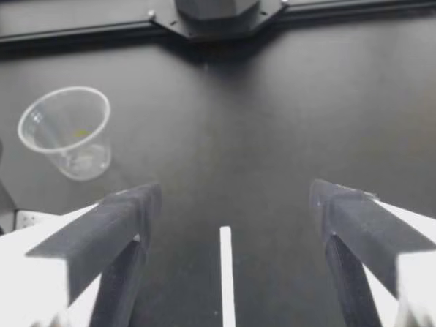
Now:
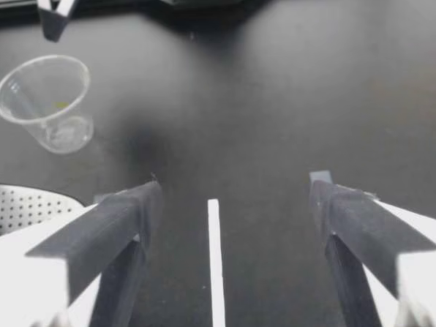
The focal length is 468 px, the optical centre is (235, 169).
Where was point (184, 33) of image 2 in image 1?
[198, 64]
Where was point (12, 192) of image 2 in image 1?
[33, 217]
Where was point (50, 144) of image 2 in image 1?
[69, 172]
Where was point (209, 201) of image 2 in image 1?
[221, 228]
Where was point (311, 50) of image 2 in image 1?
[321, 80]
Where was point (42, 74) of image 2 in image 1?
[63, 104]
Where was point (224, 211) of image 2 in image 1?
[236, 237]
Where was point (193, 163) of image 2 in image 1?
[206, 190]
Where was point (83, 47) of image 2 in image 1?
[103, 78]
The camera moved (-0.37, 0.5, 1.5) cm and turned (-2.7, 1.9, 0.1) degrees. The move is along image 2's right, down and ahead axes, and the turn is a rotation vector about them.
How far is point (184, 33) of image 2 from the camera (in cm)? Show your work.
In image 1: (198, 64)
Lens distortion: small
Without the rotation = (198, 64) rotated by (2.7, -1.9, -0.1) degrees = (182, 40)
Shift in y = 40 - 33 = 7 px, too small to triangulate
Estimated depth ≈ 57.4 cm
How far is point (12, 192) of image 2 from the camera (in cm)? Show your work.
In image 1: (33, 217)
Lens distortion: small
Without the rotation = (33, 217) rotated by (2.7, -1.9, -0.1) degrees = (15, 196)
Shift in y = 196 - 192 = 4 px, too small to triangulate
Estimated depth ≈ 43.5 cm
